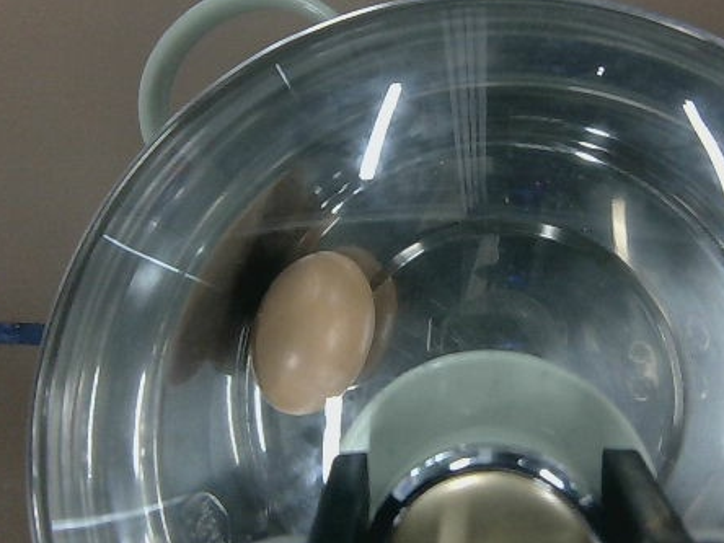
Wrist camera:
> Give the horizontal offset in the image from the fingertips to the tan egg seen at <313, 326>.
left by 5.1 centimetres
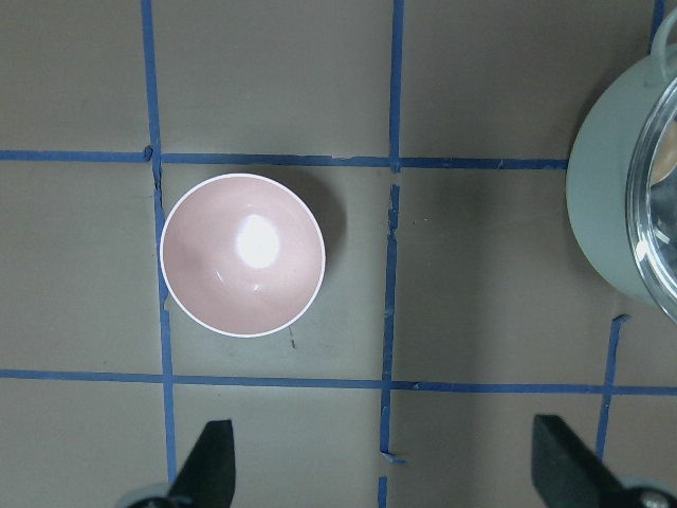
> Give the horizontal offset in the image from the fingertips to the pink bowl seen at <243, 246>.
left by 11.5 centimetres
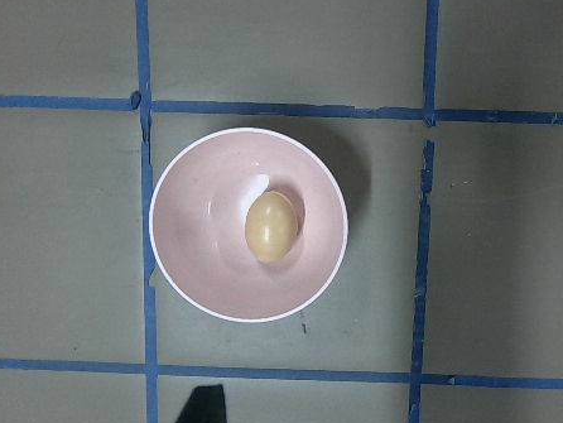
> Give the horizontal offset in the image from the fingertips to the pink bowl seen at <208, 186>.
left by 13.5 centimetres
